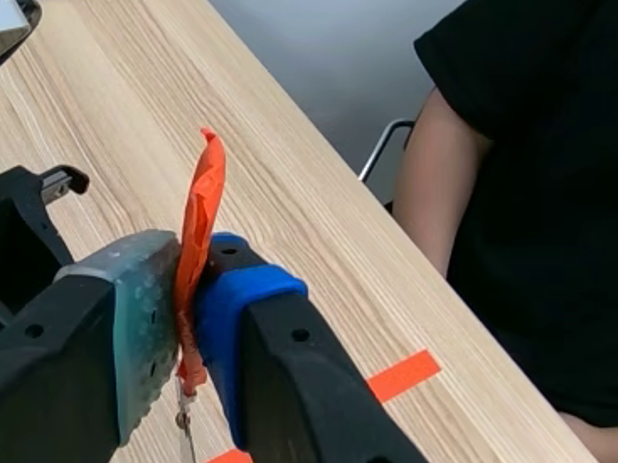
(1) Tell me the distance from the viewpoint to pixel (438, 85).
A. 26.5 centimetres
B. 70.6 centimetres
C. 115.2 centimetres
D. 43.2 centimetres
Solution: B
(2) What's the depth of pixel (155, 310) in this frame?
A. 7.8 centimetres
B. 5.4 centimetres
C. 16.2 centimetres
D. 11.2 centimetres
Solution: D
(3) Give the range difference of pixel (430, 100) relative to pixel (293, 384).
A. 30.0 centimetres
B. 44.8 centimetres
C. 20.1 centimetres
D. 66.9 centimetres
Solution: D
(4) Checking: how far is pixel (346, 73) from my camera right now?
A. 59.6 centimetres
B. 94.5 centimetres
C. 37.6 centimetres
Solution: B
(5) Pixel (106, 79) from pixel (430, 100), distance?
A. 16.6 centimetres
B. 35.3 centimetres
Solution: B
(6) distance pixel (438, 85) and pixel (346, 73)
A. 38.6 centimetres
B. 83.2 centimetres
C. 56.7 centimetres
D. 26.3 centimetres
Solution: D
